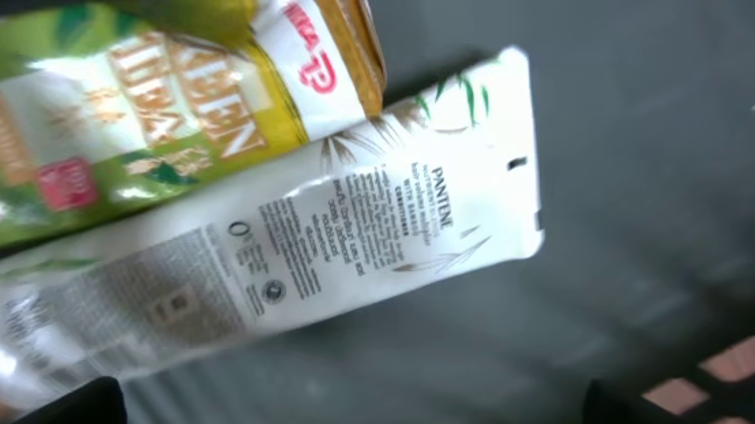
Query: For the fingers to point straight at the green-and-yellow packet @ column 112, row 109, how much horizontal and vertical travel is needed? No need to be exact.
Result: Left by 6 centimetres, then up by 5 centimetres.
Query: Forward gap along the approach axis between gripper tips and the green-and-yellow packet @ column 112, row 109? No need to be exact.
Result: About 5 centimetres.
